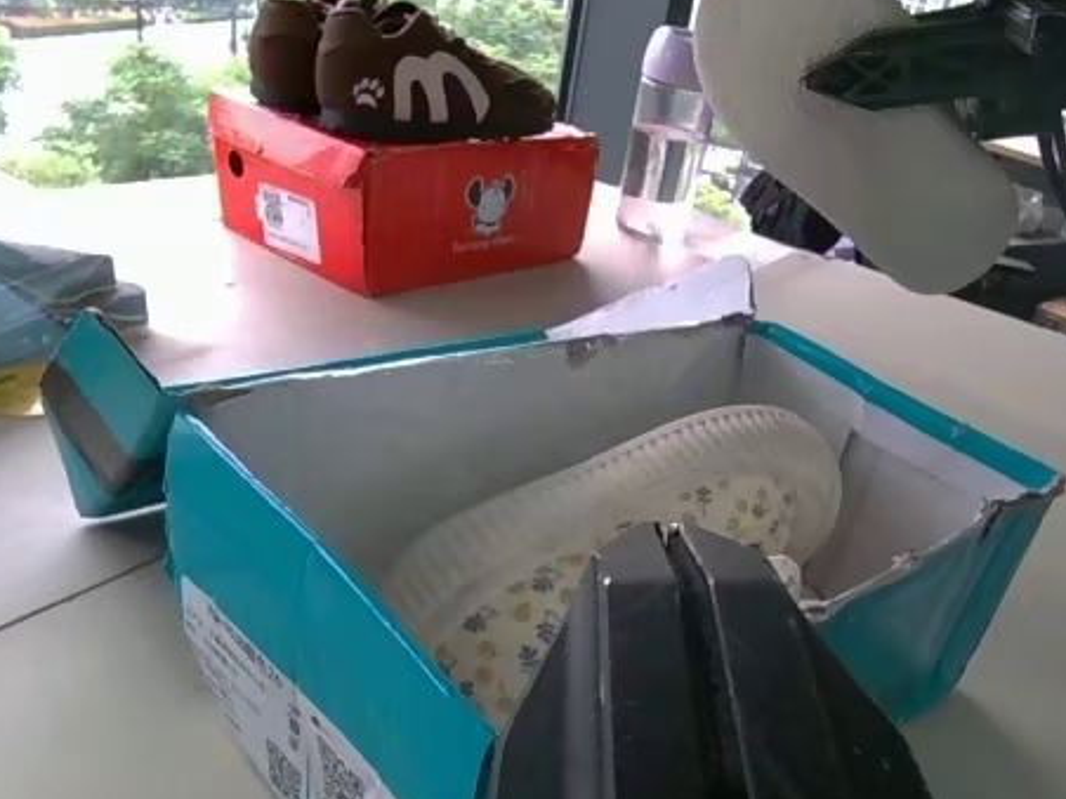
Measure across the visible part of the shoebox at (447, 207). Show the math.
Real size ≈ 23.7 cm
Edges: (220, 185), (586, 221)
Size in the image = √((586 - 220)² + (221 - 185)²) = 368 px
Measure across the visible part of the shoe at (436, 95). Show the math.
Real size ≈ 6.4 cm
Edges: (436, 22), (436, 140)
Size in the image = 140 - 22 = 118 px
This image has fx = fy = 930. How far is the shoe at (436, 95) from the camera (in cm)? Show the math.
Distance from the camera = focal length · real size / size in the image = 930 · 6.4 / 118 = 50.4 cm
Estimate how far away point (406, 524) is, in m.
0.27
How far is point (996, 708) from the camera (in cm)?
30.8
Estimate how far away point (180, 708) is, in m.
0.25
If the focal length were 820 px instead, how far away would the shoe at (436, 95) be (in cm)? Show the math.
Distance from the camera = focal length · real size / size in the image = 820 · 6.4 / 118 = 44.5 cm
